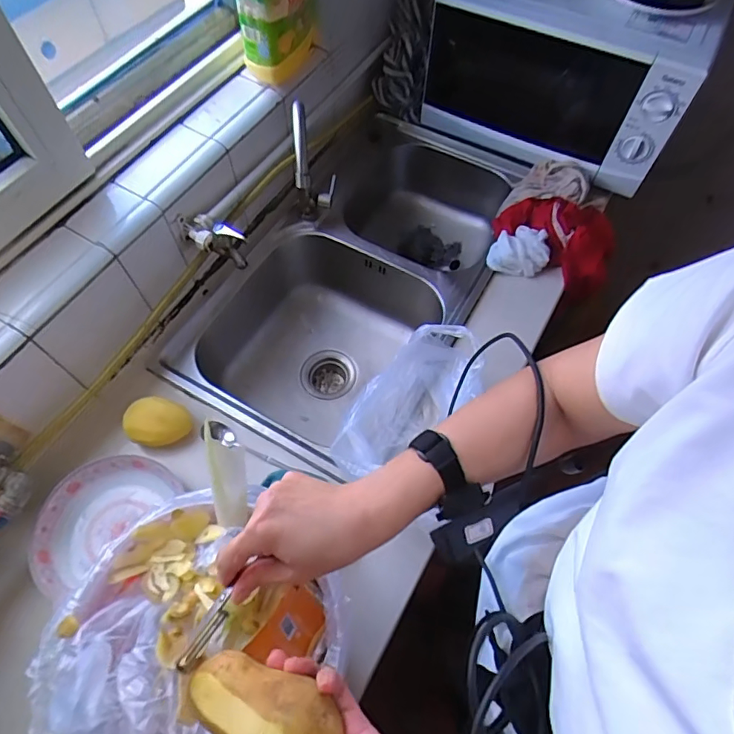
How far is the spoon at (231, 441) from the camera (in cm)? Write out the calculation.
Edges: (212, 420), (326, 479)
Actual size across the view ≈ 19.0 cm
Apparent size = √((326 - 212)² + (479 - 420)²) = 128 px
Focal length ≈ 500 px
Depth = focal length × actual size / apparent size = 500 × 19.0 / 128 = 74.2 cm
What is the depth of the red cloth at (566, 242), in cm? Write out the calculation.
Edges: (505, 208), (603, 281)
Actual size across the view ≈ 22.7 cm
Apparent size = √((603 - 505)² + (281 - 208)²) = 122 px
Depth = focal length × actual size / apparent size = 500 × 22.7 / 122 = 93.0 cm
